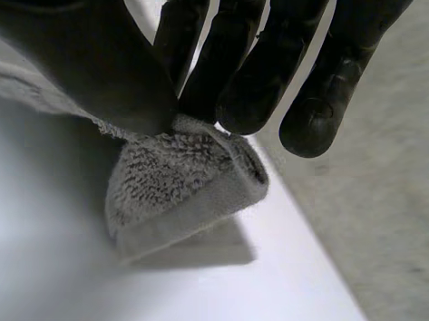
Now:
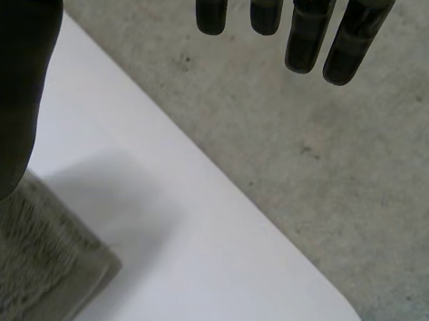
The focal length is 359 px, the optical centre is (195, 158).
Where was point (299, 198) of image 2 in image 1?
[402, 312]
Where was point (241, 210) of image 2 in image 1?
[341, 306]
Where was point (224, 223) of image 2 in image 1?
[321, 314]
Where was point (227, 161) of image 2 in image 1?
[339, 257]
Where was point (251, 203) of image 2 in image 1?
[353, 301]
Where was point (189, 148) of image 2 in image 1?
[307, 237]
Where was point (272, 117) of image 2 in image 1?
[390, 232]
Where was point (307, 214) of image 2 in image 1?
out of view
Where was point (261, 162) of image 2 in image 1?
[371, 268]
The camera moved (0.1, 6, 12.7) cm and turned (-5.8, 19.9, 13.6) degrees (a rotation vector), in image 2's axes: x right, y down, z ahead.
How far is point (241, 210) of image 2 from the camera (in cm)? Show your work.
In image 1: (341, 306)
Lens distortion: small
With the camera's turn undone = (341, 306) rotated by (5.8, -19.9, -13.6) degrees = (230, 235)
Disparity in y = 235 − 210 = 25 px
Pixels from centre = 235 − 158 = 77 px
Depth = (focal length × move down − pixels from centre × move ahead) ÷ disparity = (359 × 6 − 77 × 12.7) ÷ 25 = (2154 − 977.9) ÷ 25 = 1176.1 ÷ 25 = 47.0 cm
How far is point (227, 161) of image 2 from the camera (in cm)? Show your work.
In image 1: (339, 257)
Lens distortion: small
With the camera's turn undone = (339, 257) rotated by (5.8, -19.9, -13.6) degrees = (220, 194)
Disparity in y = 194 − 161 = 33 px
Pixels from centre = 194 − 158 = 36 px
Depth = (focal length × move down − pixels from centre × move ahead) ÷ disparity = (359 × 6 − 36 × 12.7) ÷ 33 = (2154 − 457.2) ÷ 33 = 1696.8 ÷ 33 = 51.4 cm
